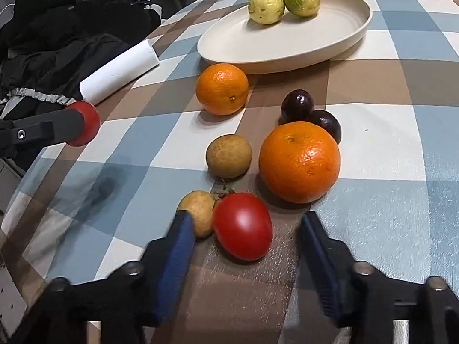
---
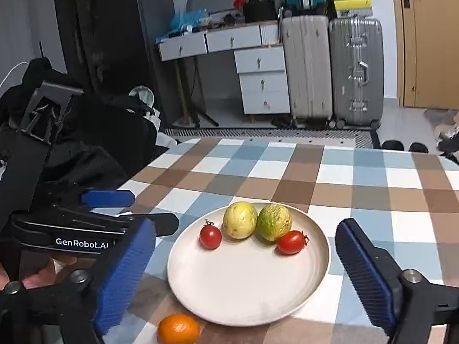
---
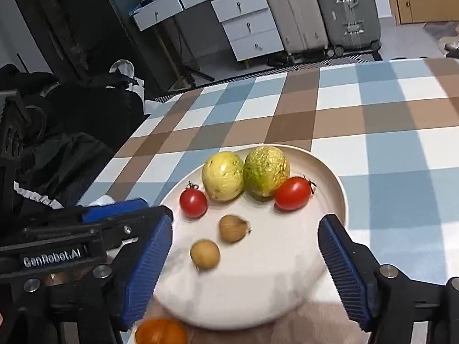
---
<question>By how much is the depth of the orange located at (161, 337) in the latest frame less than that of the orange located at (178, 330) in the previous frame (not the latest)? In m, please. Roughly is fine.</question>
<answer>0.05 m</answer>
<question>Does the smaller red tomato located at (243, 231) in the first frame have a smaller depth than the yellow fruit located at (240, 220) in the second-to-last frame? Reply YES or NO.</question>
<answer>YES</answer>
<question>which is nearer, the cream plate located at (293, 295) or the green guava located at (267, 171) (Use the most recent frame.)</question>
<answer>the cream plate</answer>
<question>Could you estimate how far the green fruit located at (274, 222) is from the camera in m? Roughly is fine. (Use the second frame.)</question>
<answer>0.32 m</answer>
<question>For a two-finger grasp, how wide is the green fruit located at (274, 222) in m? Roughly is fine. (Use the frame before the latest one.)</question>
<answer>0.04 m</answer>
